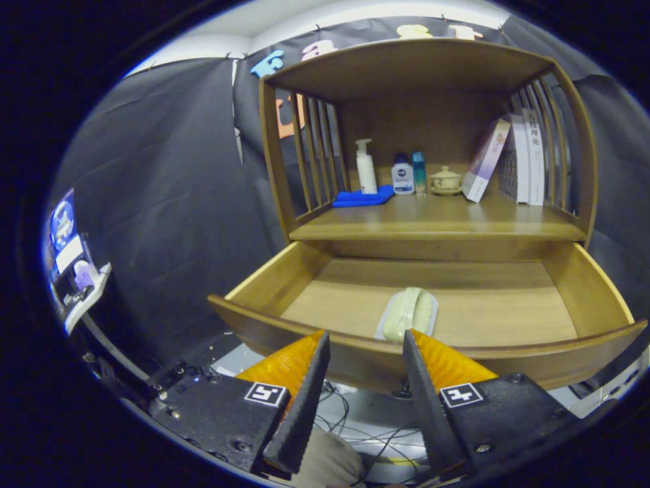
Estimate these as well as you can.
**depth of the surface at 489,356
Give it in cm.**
Approximately 9.4 centimeters

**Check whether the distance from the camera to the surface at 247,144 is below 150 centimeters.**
Yep

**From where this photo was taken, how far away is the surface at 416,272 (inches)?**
Approximately 15.5 inches

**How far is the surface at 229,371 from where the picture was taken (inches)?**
Approximately 32.0 inches

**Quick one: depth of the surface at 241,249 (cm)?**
Approximately 117.0 centimeters

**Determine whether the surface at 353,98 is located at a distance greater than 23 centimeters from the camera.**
Yep

